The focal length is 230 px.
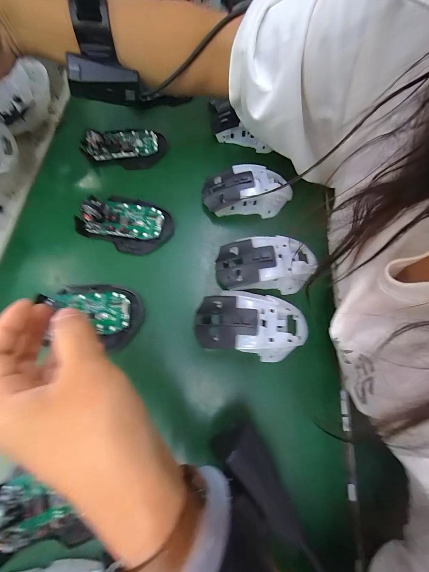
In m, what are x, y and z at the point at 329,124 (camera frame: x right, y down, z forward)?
(0.112, -0.156, 0.222)

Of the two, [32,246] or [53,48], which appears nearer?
[53,48]

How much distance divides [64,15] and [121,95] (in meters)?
0.07

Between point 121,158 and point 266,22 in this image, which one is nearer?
point 266,22

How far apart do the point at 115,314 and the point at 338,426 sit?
25.5 centimetres

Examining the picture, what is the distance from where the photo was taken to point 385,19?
152mm

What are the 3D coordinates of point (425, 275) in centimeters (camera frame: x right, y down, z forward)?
(14.5, -0.7, 15.8)

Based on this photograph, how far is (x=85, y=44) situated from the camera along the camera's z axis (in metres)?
0.23

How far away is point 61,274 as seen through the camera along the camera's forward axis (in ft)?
1.24

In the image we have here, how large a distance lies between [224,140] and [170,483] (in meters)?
0.38

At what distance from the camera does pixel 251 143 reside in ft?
1.09

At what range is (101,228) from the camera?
273 millimetres

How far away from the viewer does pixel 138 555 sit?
0.298 ft

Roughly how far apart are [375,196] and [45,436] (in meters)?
0.22

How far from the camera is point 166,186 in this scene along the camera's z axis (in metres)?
0.36

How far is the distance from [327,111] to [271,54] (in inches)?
2.91

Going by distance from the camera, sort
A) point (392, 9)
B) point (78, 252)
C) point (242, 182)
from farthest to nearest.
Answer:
point (78, 252), point (242, 182), point (392, 9)

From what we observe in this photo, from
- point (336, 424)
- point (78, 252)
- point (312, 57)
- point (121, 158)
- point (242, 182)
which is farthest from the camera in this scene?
point (78, 252)

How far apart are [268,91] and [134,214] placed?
7.61 inches

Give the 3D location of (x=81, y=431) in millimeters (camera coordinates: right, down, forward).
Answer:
(-58, 63, 99)

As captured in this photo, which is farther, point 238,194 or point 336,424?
point 238,194

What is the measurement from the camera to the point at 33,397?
0.11 m

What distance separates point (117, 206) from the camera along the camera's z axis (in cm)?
28.9
